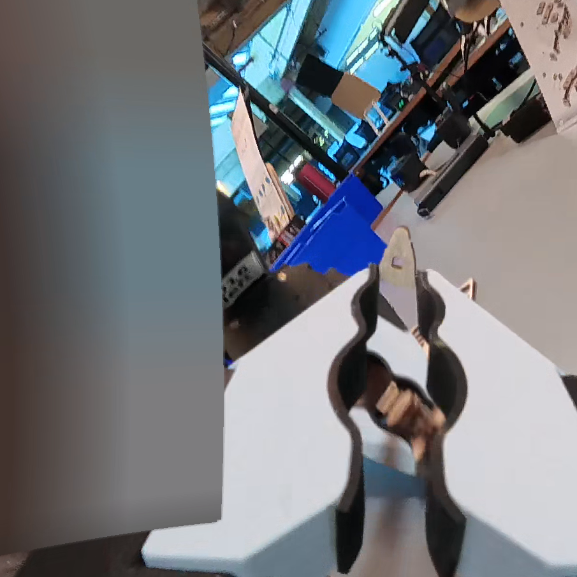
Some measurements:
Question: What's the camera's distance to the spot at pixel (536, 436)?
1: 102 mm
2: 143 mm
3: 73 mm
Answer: 3

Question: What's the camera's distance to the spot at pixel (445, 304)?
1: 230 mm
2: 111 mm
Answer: 2

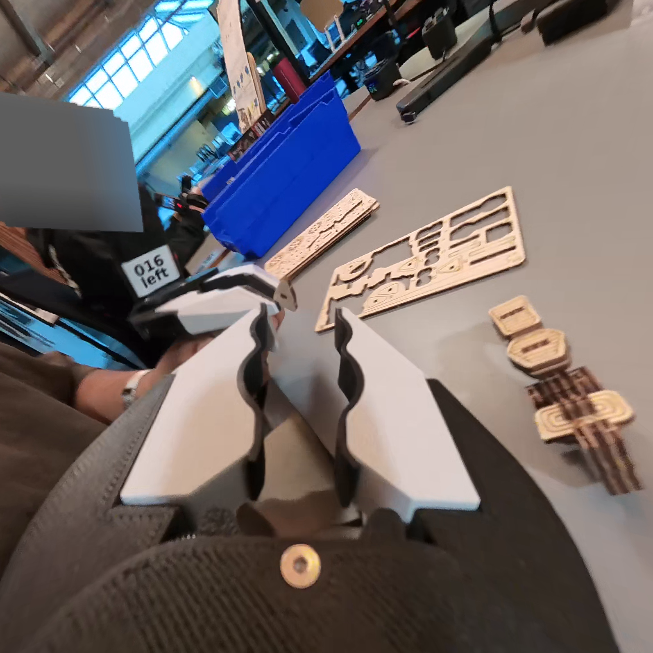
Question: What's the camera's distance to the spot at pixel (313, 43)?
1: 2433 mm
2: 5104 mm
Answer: 2

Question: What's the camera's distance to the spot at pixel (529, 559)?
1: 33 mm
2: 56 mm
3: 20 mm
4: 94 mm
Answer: 2

